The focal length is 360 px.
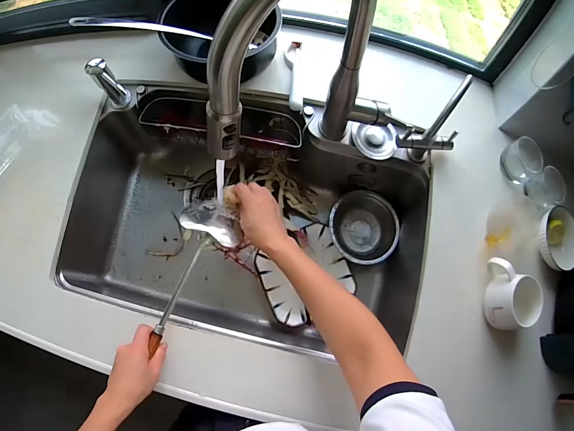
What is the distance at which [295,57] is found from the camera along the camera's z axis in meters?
0.63

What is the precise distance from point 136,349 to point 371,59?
0.60 m

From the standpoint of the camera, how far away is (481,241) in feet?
1.87

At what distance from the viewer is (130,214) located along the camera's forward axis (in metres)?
0.77

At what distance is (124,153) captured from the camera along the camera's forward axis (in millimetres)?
749

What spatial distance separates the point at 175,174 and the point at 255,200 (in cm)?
32.6

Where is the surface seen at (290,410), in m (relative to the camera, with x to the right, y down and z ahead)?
(0.022, 0.307, 0.522)

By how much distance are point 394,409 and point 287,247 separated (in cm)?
29.2

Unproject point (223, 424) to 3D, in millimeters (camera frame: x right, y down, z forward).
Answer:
(-81, 314, 474)

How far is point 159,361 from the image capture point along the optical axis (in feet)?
1.50

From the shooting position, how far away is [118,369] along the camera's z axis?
417 millimetres

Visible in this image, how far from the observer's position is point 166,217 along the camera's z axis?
779 millimetres

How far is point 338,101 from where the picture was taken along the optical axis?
52.1 cm

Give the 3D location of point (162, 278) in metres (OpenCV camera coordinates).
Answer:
(-0.270, 0.136, 0.747)

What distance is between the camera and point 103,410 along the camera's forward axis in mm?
370
